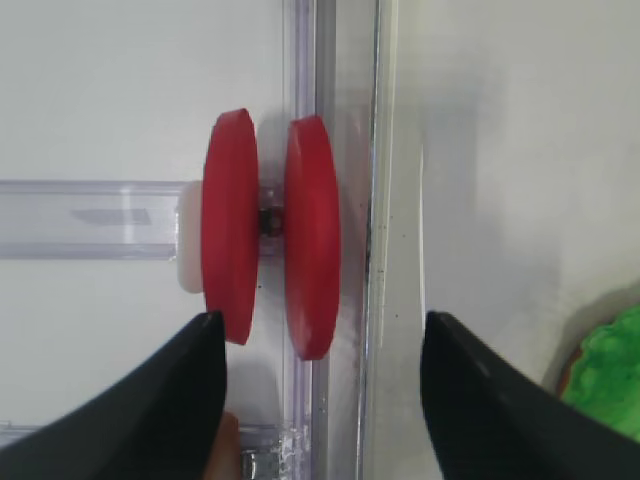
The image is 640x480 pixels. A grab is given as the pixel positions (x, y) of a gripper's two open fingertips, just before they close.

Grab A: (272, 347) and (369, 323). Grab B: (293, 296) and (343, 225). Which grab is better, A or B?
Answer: A

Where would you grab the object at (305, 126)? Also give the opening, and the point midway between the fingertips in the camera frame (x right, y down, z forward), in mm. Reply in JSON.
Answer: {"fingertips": [[273, 224], [362, 210]], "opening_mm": 31, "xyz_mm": [-1, 0, 167]}

